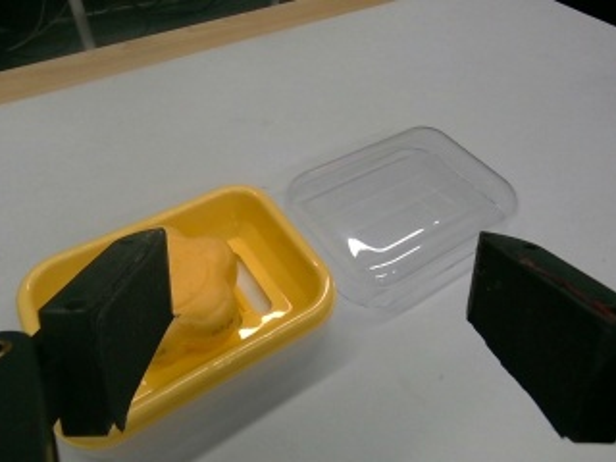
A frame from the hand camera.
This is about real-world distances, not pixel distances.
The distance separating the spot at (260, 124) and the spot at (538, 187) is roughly 20.5 cm.
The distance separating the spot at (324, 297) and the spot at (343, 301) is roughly 4.2 cm.
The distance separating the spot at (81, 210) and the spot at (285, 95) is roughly 18.6 cm.
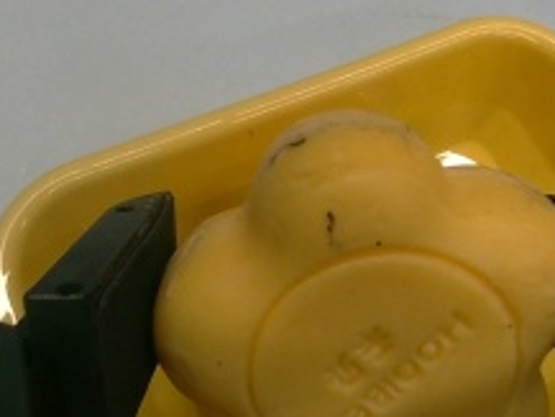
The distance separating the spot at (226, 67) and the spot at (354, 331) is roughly 11.2 cm.
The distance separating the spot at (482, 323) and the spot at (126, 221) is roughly 5.3 cm.
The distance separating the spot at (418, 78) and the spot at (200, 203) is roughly 5.5 cm.
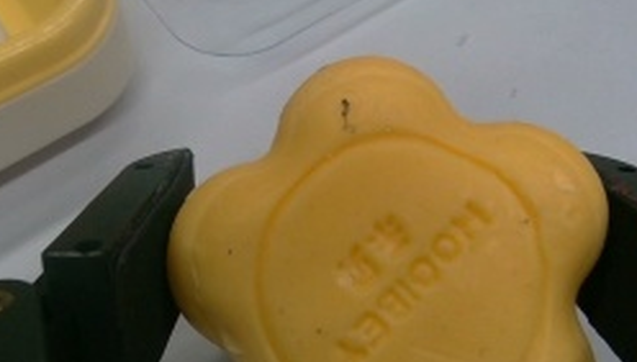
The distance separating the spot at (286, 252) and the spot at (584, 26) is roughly 14.0 cm.
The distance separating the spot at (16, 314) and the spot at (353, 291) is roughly 3.8 cm.
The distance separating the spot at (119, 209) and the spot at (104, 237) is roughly 0.8 cm.
